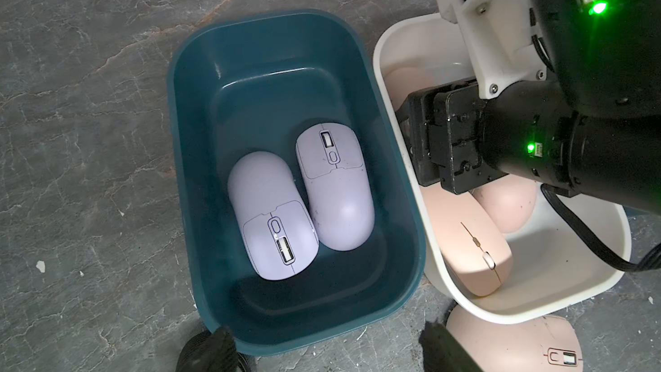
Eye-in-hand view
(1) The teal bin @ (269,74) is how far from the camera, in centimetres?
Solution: Around 31.6 cm.
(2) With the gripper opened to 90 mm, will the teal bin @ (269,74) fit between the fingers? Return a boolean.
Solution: false
